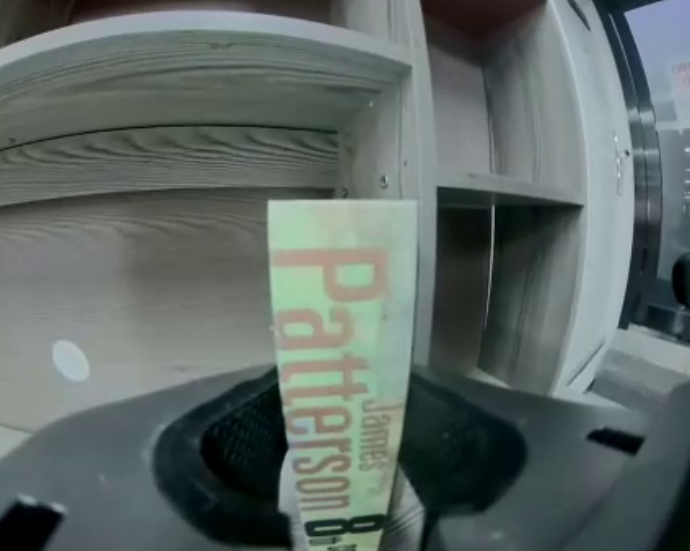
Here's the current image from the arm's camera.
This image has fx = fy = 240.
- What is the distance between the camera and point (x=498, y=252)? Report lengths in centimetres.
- 32.9cm
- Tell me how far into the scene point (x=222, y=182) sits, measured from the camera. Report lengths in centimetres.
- 18.9cm
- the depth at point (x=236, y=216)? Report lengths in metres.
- 0.201m
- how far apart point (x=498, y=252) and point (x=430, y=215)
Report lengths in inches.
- 10.9in
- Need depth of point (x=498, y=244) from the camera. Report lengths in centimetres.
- 32.7cm
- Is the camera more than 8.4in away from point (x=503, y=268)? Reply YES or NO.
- YES
